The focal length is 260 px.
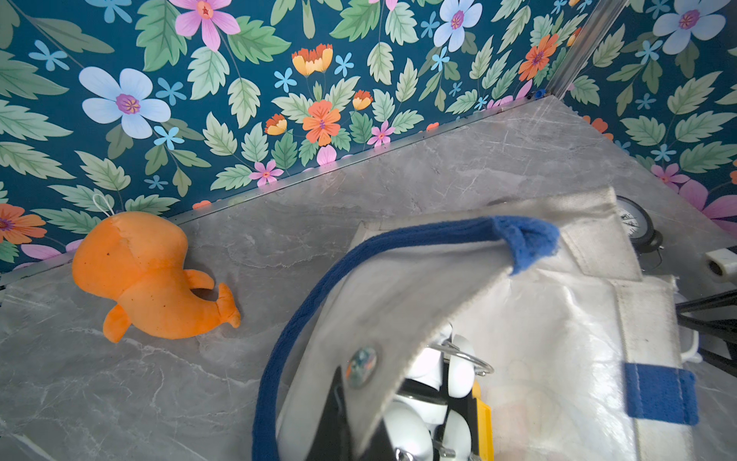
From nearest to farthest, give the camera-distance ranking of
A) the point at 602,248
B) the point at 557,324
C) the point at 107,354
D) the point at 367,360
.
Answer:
the point at 367,360
the point at 602,248
the point at 557,324
the point at 107,354

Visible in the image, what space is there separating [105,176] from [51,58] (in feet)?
0.503

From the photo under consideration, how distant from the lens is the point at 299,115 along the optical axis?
441 millimetres

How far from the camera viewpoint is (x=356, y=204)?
18.44 inches

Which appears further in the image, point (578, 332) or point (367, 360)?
point (578, 332)

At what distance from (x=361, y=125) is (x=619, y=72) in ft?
1.879

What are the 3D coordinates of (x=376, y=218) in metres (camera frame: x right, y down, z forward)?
(0.035, -0.024, 0.454)

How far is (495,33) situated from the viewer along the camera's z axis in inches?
18.79

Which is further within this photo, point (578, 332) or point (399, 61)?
point (399, 61)

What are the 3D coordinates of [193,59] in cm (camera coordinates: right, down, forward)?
(-20.6, -20.6, 32.5)

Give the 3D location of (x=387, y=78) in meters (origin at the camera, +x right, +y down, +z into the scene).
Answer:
(0.056, -0.256, 0.455)

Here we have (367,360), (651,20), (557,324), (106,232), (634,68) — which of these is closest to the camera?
(367,360)

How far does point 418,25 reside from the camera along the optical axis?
0.409 meters

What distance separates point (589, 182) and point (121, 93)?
761mm

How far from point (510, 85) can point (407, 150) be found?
300mm

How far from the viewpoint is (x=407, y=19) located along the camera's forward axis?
0.396m

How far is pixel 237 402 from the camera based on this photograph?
32.2 centimetres

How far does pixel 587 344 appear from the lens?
20.5 cm

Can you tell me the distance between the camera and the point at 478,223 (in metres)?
0.092

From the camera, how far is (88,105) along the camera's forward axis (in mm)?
316

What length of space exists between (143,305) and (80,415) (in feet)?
0.481

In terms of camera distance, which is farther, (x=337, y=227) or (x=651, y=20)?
(x=651, y=20)

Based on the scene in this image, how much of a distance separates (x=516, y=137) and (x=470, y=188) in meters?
0.183
